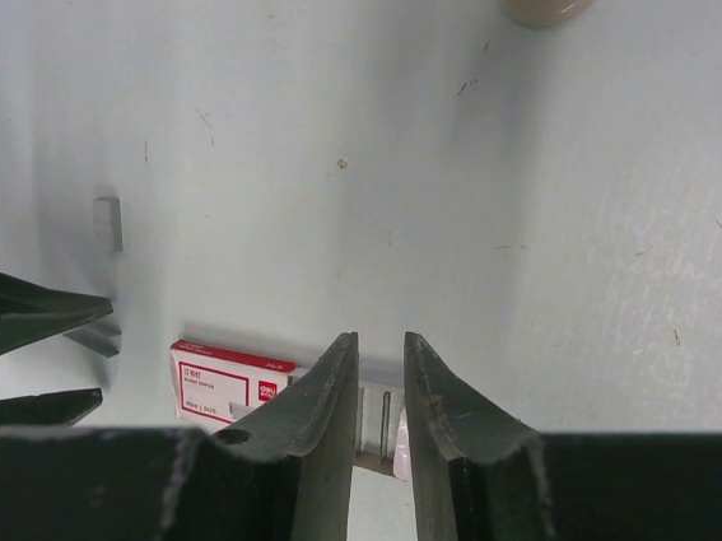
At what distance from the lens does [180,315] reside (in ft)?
0.851

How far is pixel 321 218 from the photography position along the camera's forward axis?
218mm

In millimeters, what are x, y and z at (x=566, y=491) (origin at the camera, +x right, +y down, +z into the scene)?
(13, 14, 31)

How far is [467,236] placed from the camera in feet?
0.637

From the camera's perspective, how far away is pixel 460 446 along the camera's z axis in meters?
0.067

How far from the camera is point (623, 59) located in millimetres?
163

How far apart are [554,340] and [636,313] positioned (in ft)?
0.100

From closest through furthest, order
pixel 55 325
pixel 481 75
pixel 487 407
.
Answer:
pixel 487 407 < pixel 481 75 < pixel 55 325

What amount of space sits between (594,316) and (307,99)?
0.470 feet

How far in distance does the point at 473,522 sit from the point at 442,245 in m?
0.151

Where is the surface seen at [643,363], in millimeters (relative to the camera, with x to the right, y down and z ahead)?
(104, 34, 177)

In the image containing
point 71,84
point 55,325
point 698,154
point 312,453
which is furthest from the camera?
point 71,84

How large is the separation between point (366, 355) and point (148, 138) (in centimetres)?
14.9

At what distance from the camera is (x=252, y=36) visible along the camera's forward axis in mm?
215

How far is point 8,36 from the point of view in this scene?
10.65 inches

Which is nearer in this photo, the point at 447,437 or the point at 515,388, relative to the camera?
the point at 447,437

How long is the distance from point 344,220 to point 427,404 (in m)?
0.134

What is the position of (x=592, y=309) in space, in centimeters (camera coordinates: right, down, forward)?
(8.6, 1.5, 18.1)

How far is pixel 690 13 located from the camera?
154 mm

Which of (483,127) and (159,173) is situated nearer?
(483,127)

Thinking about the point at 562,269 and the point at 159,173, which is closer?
the point at 562,269

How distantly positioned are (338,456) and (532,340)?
4.88 inches

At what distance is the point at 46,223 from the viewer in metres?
0.285
